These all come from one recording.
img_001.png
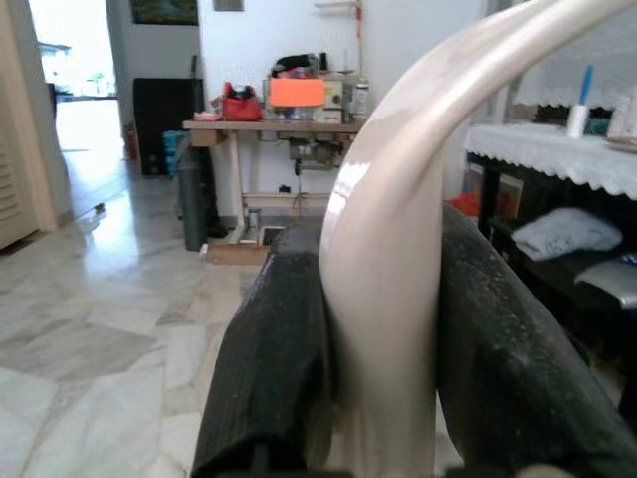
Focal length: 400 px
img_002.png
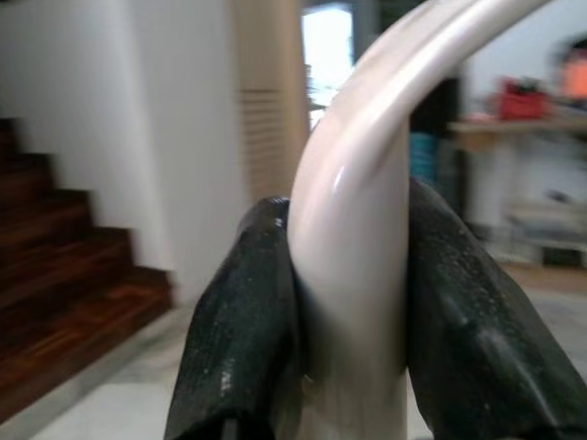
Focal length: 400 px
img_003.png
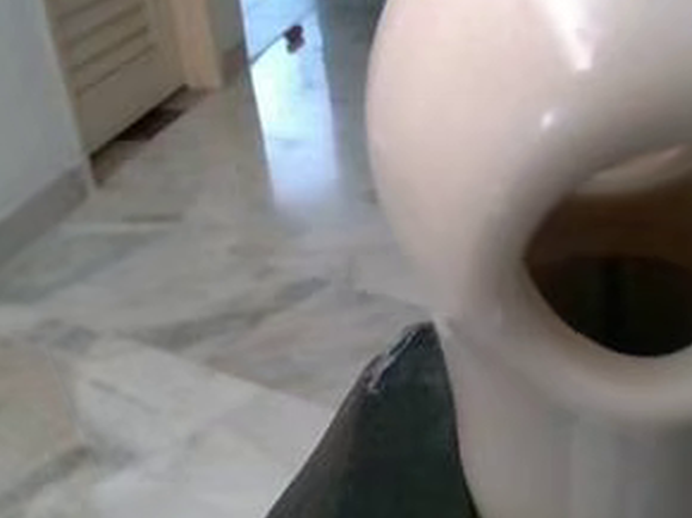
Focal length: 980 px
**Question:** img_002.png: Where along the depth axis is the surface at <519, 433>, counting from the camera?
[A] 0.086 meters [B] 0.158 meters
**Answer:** A

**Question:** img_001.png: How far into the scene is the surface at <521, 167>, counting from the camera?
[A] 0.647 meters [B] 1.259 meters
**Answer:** B

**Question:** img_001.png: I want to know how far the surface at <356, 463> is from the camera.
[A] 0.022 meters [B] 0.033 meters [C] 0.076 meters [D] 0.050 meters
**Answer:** C

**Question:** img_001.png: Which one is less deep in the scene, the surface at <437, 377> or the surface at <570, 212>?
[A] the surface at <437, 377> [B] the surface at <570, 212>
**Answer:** A

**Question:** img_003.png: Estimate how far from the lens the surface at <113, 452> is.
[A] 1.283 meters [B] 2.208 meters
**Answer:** A

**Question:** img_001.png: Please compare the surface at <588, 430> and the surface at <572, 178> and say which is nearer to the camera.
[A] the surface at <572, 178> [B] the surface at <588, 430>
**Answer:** B

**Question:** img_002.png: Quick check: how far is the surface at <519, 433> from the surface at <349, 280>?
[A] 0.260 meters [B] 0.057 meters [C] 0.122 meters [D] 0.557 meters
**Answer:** B

